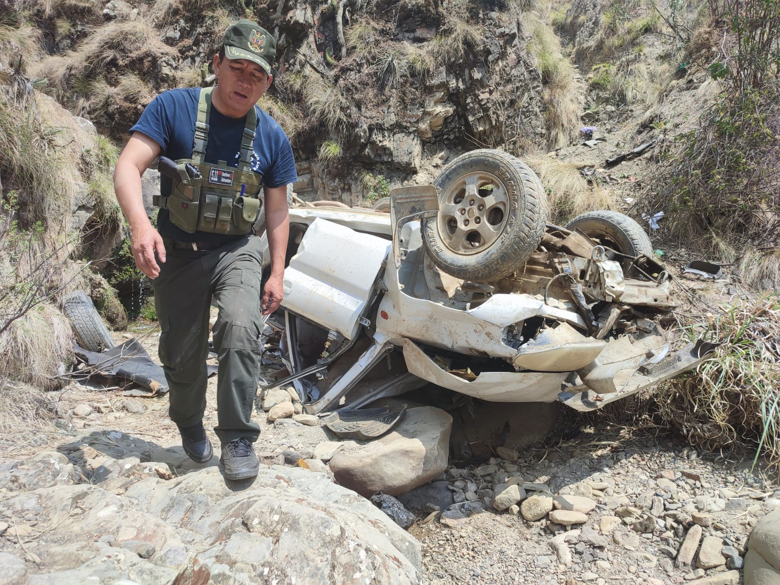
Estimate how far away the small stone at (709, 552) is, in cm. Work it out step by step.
Edges: (710, 535), (710, 568)
Physical size ≈ 17.2 cm
Size in the image = 568 − 535 = 33 px
Focal length ≈ 540 px
Distance = focal length × physical size ÷ size in the image = 540 × 17.2 ÷ 33 = 281.5 cm
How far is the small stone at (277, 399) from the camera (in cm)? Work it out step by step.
Edges: (261, 407), (290, 395)
Physical size ≈ 26.3 cm
Size in the image = √((290 − 261)² + (407 − 395)²) = 31 px
Distance = focal length × physical size ÷ size in the image = 540 × 26.3 ÷ 31 = 458.1 cm
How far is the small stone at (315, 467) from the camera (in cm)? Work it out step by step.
Edges: (297, 463), (327, 467)
Physical size ≈ 19.4 cm
Size in the image = √((327 − 297)² + (467 − 463)²) = 30 px
Distance = focal length × physical size ÷ size in the image = 540 × 19.4 ÷ 30 = 349.2 cm
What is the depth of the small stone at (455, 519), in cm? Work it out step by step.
Edges: (439, 520), (467, 517)
Physical size ≈ 17.3 cm
Size in the image = √((467 − 439)² + (520 − 517)²) = 28 px
Distance = focal length × physical size ÷ size in the image = 540 × 17.3 ÷ 28 = 333.6 cm
